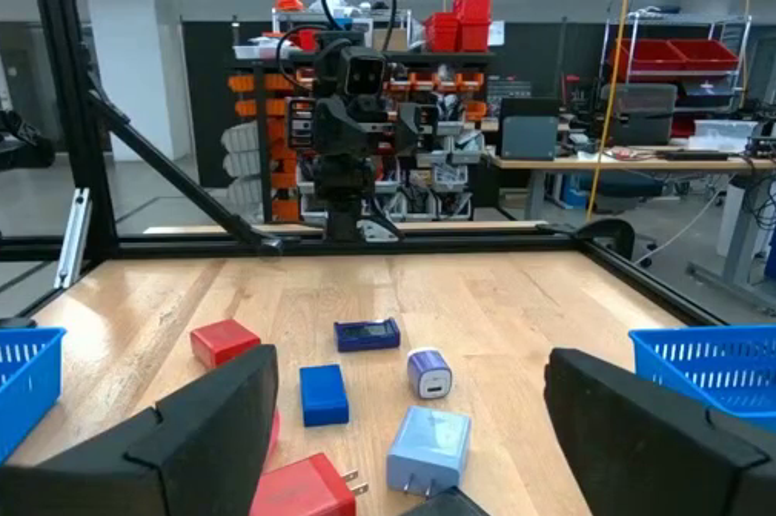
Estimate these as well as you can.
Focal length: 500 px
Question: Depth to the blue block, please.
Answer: 15.1 in.

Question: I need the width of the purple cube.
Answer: 1.4 in.

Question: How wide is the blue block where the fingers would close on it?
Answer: 1.3 in.

